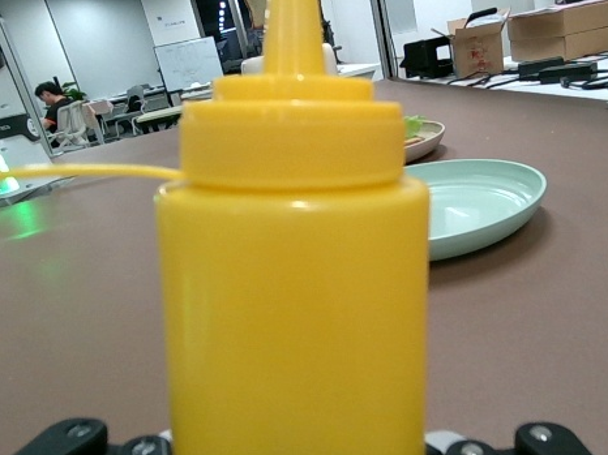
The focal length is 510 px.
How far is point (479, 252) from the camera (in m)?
0.359
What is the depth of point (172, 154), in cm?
109.2
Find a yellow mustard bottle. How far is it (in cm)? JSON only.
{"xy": [292, 230], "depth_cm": 7.5}
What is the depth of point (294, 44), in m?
0.086
